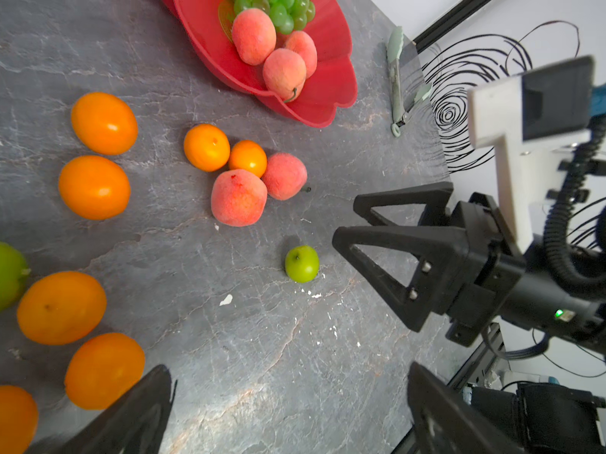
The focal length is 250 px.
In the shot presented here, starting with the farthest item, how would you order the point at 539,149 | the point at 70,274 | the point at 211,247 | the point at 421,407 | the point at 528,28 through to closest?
the point at 528,28 > the point at 211,247 > the point at 539,149 > the point at 70,274 > the point at 421,407

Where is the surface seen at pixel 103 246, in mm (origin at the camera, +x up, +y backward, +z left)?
(-11, -146, 120)

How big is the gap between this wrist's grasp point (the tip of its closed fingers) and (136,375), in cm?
8.7

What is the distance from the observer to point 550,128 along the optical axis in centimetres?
13.3

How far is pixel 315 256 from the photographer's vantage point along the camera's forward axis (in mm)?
228

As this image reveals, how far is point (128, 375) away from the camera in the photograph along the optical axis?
12.0cm

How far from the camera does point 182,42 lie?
0.21 metres

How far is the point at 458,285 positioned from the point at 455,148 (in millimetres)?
679

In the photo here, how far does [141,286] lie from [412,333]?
349mm

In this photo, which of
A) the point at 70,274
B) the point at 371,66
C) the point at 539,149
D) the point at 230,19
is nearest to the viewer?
the point at 70,274

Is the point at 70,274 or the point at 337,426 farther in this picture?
the point at 337,426

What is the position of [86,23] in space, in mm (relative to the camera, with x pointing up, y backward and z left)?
(131, -167, 148)

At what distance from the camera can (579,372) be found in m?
0.55

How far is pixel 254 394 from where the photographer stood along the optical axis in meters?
0.19

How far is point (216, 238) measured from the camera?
19.7cm

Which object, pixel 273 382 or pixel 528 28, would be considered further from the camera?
pixel 528 28

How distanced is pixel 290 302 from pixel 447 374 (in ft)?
1.10

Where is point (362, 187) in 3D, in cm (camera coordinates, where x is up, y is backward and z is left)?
(5.2, -36.3, -8.2)

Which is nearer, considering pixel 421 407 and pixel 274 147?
pixel 421 407

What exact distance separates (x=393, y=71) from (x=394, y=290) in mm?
489

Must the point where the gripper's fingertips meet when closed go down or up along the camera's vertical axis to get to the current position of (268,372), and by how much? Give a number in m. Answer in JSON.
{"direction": "down", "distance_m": 0.058}

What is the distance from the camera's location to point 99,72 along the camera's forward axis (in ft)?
0.54

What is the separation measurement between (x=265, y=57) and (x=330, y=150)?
12.7 centimetres

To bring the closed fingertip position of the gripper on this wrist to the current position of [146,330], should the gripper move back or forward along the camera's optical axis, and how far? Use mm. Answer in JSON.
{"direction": "forward", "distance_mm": 57}

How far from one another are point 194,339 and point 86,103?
0.486 feet

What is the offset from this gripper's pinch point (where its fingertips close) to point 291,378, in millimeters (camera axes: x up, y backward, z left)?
(-70, -121, 6)

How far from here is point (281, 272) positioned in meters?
0.23
